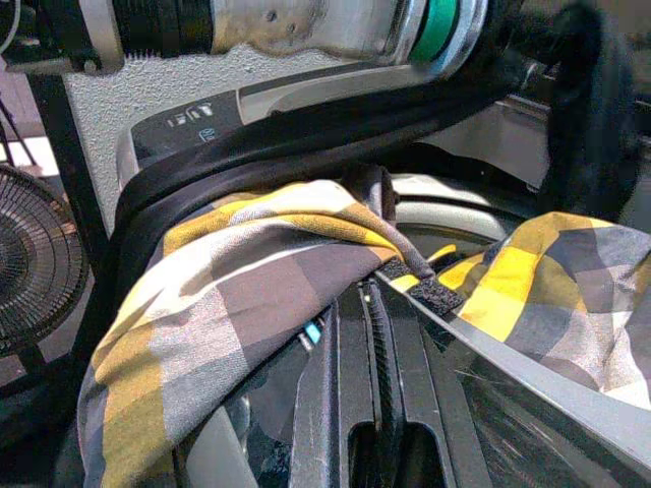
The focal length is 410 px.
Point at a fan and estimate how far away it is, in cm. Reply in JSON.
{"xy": [44, 268], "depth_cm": 67.8}
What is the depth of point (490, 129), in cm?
46.2
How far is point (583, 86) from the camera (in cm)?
26.3
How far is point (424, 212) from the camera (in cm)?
42.5
